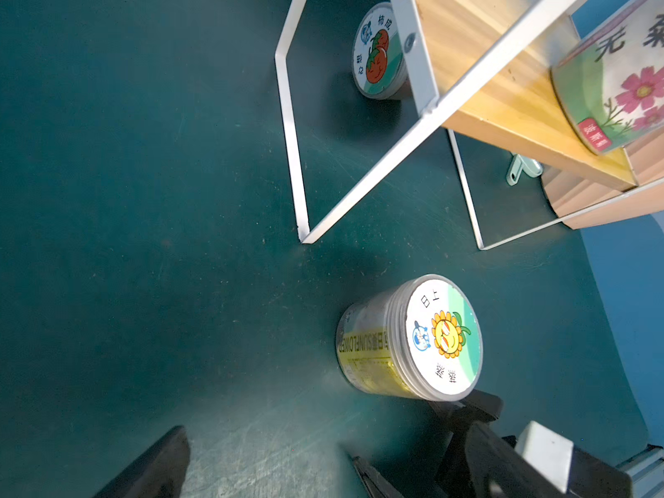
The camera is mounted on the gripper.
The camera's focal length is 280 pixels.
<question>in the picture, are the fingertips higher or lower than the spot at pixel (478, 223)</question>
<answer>lower</answer>
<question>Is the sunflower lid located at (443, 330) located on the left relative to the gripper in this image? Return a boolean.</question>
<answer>false</answer>
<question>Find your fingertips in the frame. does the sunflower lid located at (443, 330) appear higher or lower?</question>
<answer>higher</answer>
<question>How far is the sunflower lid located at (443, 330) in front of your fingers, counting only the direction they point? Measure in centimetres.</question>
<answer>7.9 centimetres</answer>
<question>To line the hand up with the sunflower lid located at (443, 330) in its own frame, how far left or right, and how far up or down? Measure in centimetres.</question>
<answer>right: 7.3 centimetres, then down: 2.8 centimetres</answer>
